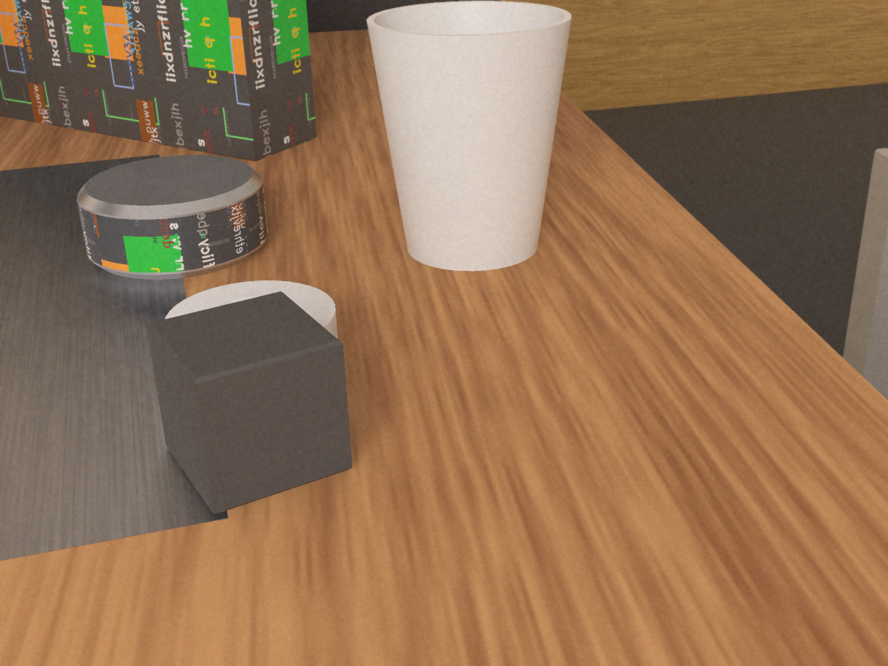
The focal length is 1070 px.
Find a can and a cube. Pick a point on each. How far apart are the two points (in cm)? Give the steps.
Can: at (173, 216), depth ~ 46.4 cm
Cube: at (251, 398), depth ~ 30.6 cm
Difference in the image plane ~ 9.3 cm
Depth difference = 46.4 - 30.6 = 15.8 cm
Distance = sqrt(difference in the image plane**2 + depth difference**2) = sqrt(9.3**2 + 15.8**2) = 18.3 cm
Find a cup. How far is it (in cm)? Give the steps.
Position in the image: (471, 124)
Edges: (387, 135), (553, 135)
Span in pixels = 553 - 387 = 166 px
Physical span ~ 7.3 cm
Depth = focal length * physical span / span in pixels = 1070 * 7.3 / 166 = 47.1 cm
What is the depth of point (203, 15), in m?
0.620
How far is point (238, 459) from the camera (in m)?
0.312
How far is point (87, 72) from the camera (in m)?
0.693
